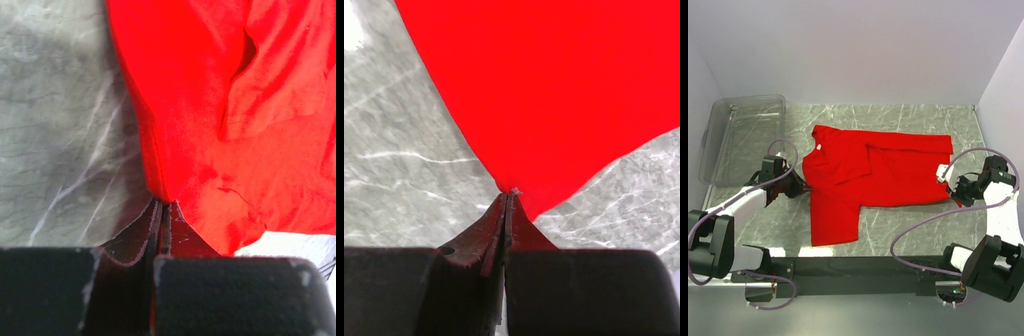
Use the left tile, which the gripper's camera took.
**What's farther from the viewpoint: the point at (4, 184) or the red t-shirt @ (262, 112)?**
the red t-shirt @ (262, 112)

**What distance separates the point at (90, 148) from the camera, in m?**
0.159 meters

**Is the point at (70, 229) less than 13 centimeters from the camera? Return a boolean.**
false

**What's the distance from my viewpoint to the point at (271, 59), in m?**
0.212 meters

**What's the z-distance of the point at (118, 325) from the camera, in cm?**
5.2 centimeters

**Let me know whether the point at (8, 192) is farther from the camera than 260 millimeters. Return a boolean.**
false

